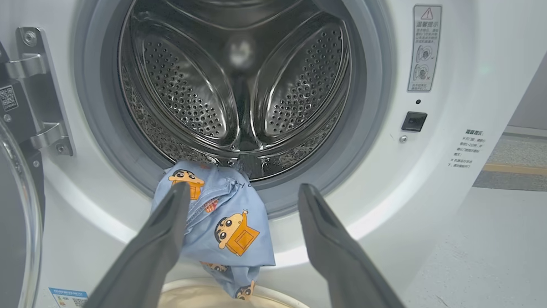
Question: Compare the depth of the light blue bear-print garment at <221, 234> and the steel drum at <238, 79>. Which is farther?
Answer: The steel drum

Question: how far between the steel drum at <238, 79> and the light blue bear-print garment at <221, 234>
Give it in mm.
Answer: Approximately 394 millimeters

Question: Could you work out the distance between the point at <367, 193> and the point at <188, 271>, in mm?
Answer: Approximately 272 millimeters

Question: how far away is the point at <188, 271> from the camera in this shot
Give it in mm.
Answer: Approximately 381 millimeters

